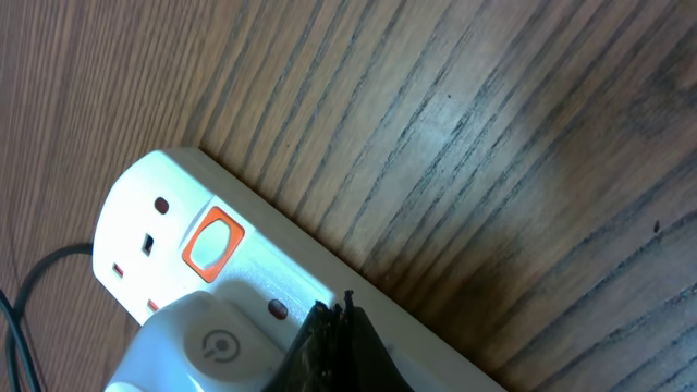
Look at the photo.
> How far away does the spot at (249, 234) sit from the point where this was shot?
roughly 11.3 cm
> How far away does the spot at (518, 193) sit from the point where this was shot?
roughly 9.5 cm
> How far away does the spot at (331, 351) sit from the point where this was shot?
roughly 7.0 cm
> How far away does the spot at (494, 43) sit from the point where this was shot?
roughly 9.2 cm
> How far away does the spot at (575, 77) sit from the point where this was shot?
roughly 8.5 cm
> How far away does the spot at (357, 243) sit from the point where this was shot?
roughly 11.9 cm
